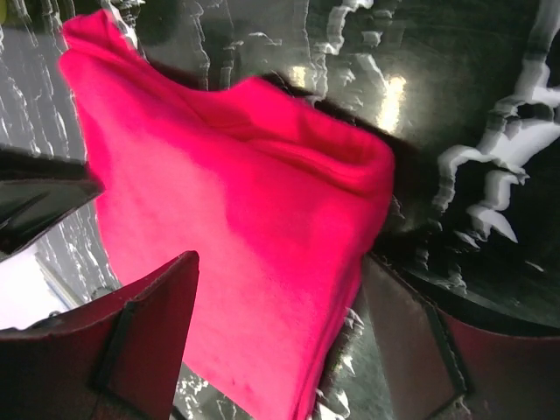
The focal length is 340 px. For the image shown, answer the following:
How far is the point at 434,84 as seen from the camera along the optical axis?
4.23 inches

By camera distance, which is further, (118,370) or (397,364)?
(397,364)

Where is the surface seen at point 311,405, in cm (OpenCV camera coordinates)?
(1.8, 11.9, 21.1)

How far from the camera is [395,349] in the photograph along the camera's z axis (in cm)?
10.9

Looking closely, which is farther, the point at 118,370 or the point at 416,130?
the point at 416,130

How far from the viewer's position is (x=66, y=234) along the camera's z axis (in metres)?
0.490

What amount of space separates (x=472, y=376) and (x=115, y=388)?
0.248ft

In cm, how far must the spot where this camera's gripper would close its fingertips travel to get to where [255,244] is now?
1.7

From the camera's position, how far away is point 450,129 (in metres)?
0.110

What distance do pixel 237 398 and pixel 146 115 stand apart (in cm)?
19.8

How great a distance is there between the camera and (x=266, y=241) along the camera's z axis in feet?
0.511

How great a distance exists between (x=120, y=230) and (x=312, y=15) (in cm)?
22.1

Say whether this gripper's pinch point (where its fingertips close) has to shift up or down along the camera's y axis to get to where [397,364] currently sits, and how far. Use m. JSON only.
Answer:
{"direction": "down", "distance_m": 0.028}

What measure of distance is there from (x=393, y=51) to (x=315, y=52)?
31 mm

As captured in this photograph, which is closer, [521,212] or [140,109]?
[521,212]

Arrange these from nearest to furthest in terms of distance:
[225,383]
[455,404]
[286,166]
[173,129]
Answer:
1. [455,404]
2. [286,166]
3. [173,129]
4. [225,383]

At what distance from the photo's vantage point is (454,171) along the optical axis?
0.113 metres

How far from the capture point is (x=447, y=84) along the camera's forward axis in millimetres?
105

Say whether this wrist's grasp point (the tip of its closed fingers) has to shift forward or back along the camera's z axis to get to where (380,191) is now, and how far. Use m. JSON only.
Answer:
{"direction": "back", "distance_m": 0.025}

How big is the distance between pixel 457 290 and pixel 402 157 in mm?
55

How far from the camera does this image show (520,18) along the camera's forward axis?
88 millimetres

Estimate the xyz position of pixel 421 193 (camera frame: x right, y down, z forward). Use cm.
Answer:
(5.0, -0.7, 12.4)

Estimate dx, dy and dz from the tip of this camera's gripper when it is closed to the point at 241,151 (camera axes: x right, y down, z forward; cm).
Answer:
(-1.7, -4.7, 0.4)

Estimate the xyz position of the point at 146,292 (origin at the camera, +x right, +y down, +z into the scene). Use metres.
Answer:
(-0.039, 0.022, 0.097)

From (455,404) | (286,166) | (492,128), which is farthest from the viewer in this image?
(286,166)

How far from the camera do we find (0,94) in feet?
1.419

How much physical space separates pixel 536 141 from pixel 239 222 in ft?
0.383
